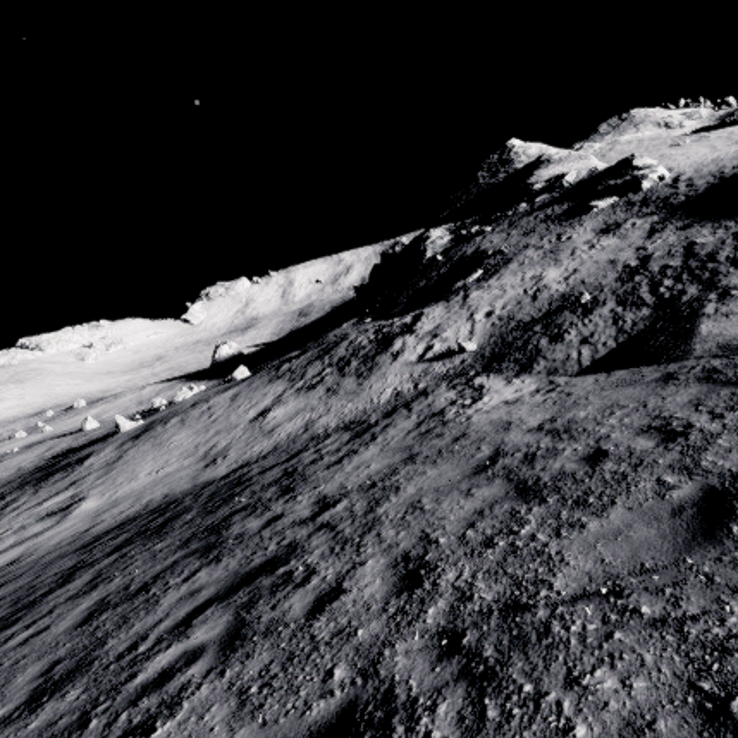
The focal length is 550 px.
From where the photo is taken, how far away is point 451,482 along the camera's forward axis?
909cm

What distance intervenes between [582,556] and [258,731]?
3253mm

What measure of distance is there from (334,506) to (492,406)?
221 inches

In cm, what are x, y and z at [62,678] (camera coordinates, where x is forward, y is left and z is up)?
(724, 382, -381)

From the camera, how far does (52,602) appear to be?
35.3ft

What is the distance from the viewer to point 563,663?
4.30 m

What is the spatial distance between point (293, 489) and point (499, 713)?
875 cm

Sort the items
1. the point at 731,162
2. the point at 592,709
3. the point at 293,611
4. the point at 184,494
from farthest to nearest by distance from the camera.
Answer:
the point at 731,162
the point at 184,494
the point at 293,611
the point at 592,709

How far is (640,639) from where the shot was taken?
424 centimetres

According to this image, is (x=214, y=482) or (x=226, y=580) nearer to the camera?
(x=226, y=580)

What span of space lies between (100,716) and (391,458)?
714 cm

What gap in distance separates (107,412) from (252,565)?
221ft

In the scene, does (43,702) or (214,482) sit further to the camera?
(214,482)

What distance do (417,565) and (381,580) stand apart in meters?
0.45

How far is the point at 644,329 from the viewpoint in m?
16.1

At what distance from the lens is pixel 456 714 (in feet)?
13.8

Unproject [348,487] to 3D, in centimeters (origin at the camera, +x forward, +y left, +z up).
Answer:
(1102, 42, -225)

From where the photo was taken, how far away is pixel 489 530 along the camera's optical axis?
272 inches

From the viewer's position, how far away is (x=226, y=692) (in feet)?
18.2

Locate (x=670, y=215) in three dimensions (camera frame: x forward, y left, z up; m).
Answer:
(29.46, -16.27, 8.37)

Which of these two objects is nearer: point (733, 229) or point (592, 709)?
point (592, 709)

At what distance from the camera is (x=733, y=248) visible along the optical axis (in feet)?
61.4

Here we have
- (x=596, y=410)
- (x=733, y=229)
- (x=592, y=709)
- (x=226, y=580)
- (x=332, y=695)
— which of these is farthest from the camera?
(x=733, y=229)
